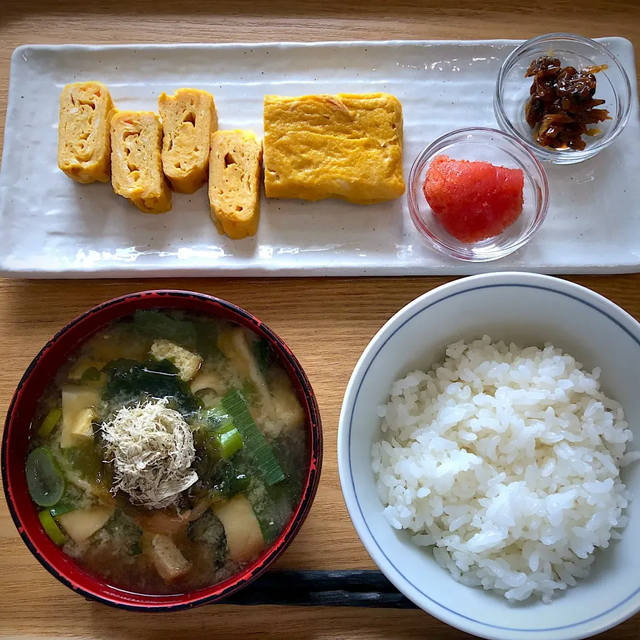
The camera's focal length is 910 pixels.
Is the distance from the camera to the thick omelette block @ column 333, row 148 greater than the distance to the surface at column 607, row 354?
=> yes
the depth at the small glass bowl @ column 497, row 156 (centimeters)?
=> roughly 42.4 centimeters
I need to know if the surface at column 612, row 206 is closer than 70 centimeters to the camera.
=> yes
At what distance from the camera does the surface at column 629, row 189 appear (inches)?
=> roughly 16.2 inches
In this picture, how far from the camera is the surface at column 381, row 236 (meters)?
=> roughly 0.405 meters
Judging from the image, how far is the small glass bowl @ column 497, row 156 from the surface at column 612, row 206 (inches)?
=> roughly 2.2 inches
